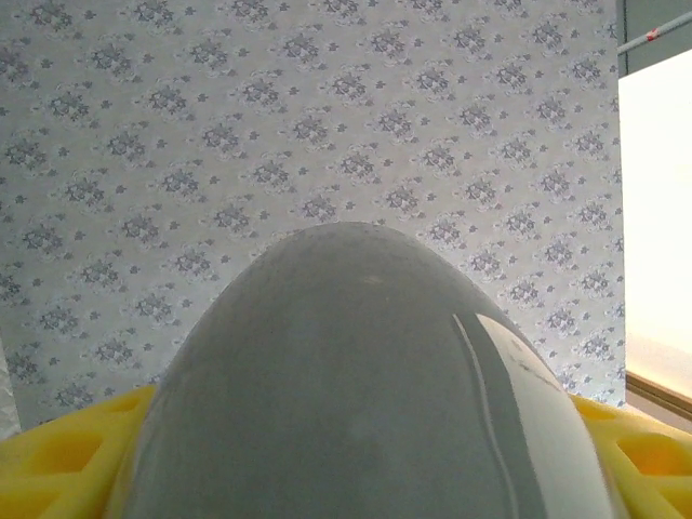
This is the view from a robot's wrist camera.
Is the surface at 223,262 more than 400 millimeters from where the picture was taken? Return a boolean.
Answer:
true
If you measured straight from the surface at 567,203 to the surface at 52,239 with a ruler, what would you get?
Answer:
~791 millimeters
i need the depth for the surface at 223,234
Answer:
~624 millimeters
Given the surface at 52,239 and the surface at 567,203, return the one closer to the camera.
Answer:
the surface at 52,239
